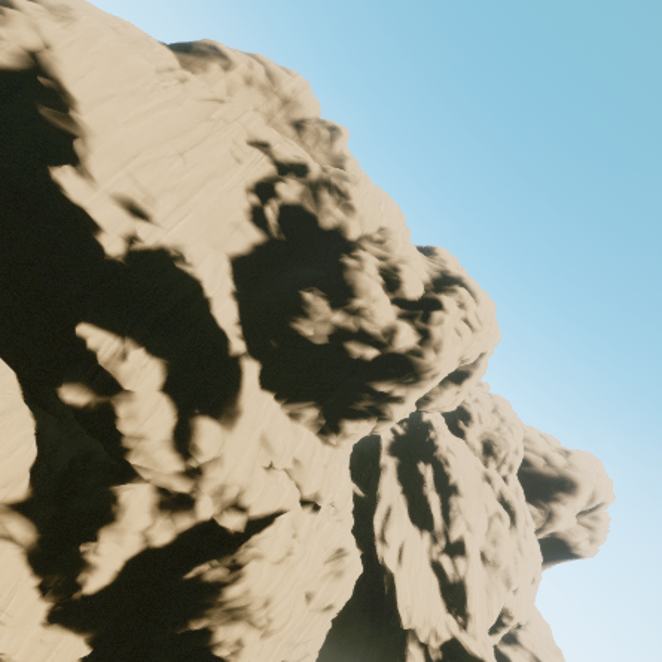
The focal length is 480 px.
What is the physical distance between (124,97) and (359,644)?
43692 millimetres

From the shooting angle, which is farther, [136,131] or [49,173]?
[136,131]

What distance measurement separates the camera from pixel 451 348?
3263 cm

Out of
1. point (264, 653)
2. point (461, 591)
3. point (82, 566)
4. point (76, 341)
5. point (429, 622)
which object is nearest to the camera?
point (82, 566)

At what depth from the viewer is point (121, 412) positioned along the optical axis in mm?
25225

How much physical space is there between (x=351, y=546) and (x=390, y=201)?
137ft

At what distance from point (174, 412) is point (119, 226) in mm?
10987

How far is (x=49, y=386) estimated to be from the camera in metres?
26.0

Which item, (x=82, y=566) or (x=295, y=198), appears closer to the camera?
(x=82, y=566)

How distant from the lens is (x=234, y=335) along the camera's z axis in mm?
28475

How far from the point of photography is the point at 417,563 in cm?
4270

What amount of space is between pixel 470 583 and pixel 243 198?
39.9 meters

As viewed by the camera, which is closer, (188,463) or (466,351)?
(188,463)

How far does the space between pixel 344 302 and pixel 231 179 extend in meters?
11.9

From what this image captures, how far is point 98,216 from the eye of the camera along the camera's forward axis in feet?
88.6

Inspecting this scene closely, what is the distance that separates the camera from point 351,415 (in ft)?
106

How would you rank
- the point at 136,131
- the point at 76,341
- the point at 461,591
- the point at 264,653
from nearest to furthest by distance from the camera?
the point at 76,341, the point at 136,131, the point at 264,653, the point at 461,591

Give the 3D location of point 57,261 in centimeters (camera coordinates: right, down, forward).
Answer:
(-1509, -379, 2710)

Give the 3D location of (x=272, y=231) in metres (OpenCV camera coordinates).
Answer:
(-4.07, -7.04, 34.71)

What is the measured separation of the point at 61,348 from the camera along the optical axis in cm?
2689

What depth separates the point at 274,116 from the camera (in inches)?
1589

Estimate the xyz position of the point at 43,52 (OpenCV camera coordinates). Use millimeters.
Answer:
(-14894, -14401, 26210)

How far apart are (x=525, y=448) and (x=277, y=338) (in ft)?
184
